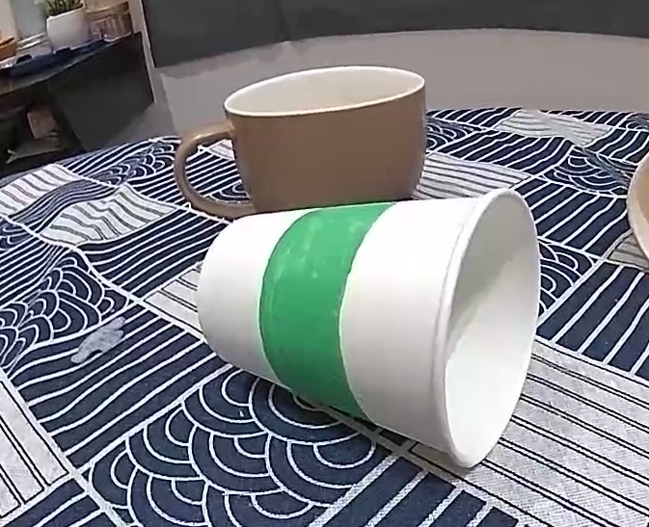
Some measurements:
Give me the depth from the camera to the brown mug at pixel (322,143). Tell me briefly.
26.0cm from the camera.
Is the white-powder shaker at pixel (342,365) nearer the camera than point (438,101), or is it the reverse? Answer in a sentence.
I don't see any white-powder shaker in this image.
